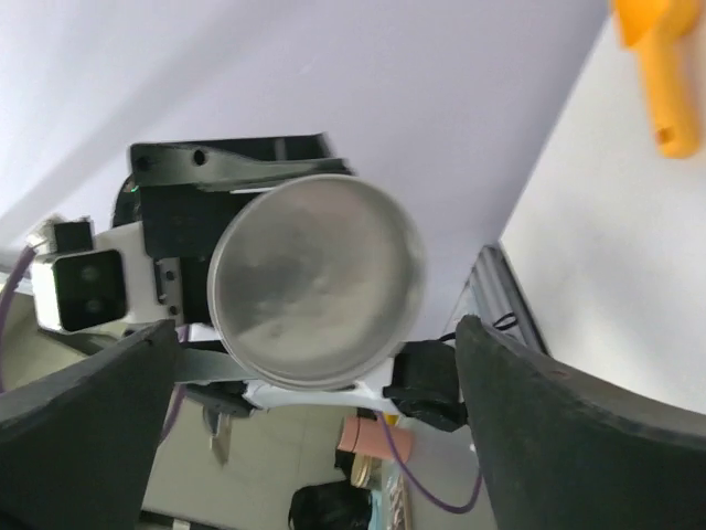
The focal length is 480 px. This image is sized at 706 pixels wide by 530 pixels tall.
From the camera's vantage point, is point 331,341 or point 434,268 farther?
point 434,268

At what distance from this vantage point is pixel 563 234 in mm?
553

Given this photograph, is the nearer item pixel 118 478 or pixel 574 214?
pixel 118 478

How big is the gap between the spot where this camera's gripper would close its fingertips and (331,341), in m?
0.054

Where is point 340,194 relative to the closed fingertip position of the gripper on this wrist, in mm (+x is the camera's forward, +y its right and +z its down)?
(34, 6, -46)

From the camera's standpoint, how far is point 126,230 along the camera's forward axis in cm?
26.4

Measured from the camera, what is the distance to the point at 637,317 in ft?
1.316

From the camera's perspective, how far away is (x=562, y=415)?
0.086 metres

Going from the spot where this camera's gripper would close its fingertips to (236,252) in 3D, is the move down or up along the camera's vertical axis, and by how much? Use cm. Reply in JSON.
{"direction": "up", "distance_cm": 2.4}

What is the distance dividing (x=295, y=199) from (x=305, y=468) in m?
3.115

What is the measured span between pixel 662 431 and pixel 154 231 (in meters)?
0.241

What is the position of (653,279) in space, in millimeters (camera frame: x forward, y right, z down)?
(394, 239, 12)

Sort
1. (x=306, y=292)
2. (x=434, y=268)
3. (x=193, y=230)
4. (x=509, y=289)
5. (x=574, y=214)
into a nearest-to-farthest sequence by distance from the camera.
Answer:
(x=306, y=292) → (x=193, y=230) → (x=574, y=214) → (x=509, y=289) → (x=434, y=268)

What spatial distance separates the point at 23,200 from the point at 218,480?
2.559 m

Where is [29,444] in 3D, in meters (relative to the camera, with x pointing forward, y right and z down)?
(0.068, -0.049, 0.027)

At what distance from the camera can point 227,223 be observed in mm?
257

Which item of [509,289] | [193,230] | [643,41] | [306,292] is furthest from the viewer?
[509,289]

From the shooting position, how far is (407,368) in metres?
0.510

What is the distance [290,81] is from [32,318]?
3.869 m

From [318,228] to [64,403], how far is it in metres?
0.124

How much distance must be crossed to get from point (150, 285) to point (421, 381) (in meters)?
0.319

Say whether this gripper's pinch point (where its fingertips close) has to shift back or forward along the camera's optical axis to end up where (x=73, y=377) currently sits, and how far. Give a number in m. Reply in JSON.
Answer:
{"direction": "back", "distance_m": 0.059}

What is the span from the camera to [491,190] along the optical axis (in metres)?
0.746

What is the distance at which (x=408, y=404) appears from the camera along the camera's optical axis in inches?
20.62

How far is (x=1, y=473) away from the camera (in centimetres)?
6.2

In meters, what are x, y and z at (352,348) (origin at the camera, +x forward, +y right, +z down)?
(0.201, -0.001, 0.035)
